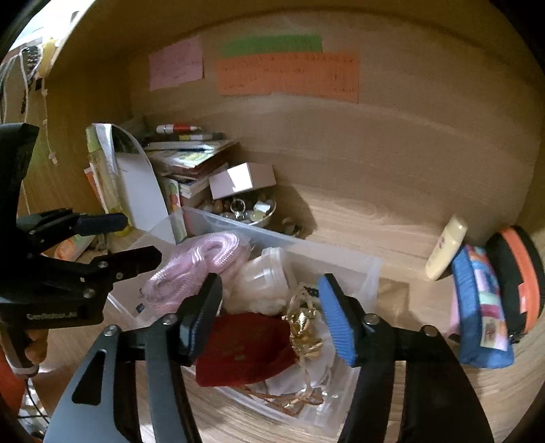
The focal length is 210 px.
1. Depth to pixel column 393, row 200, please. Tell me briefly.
Maybe 25.9 cm.
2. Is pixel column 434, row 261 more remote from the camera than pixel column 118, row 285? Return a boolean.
True
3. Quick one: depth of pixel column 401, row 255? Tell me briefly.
29.1 cm from the camera.
